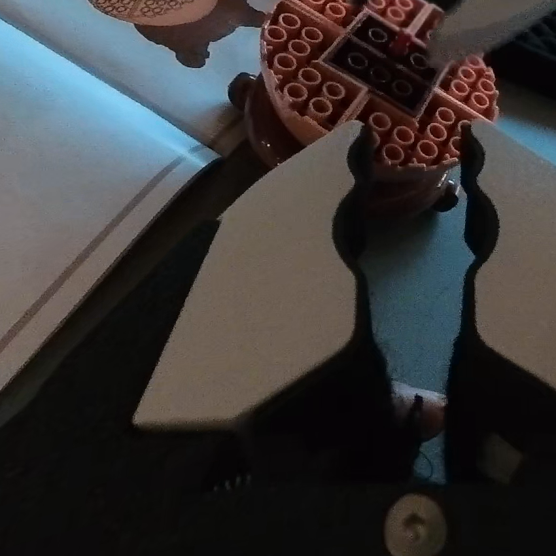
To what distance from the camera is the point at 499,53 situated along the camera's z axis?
0.777 ft

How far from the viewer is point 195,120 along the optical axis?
0.652ft

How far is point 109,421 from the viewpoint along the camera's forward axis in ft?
0.248

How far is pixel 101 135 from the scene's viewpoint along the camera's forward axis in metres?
0.180

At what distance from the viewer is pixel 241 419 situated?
0.071 metres

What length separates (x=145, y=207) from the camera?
0.564 ft

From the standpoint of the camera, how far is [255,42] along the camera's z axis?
220 mm

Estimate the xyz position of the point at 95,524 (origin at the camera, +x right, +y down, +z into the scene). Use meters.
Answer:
(-0.017, 0.024, 0.067)

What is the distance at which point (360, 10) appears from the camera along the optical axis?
0.163 meters

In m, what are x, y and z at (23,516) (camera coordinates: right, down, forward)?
(-0.024, 0.023, 0.070)

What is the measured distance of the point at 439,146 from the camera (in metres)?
0.149
